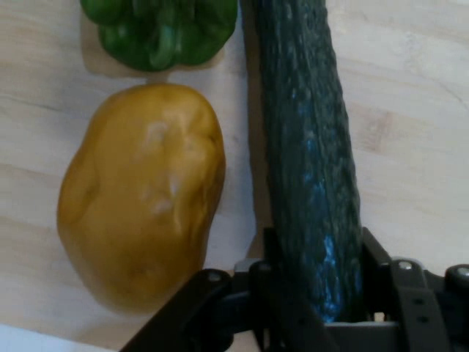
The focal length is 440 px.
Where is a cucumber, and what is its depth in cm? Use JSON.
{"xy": [311, 147], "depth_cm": 15.4}
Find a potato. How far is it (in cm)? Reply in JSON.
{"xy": [143, 193], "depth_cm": 15.6}
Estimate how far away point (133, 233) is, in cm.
15.6
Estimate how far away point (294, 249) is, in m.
0.15
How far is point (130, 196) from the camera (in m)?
0.16
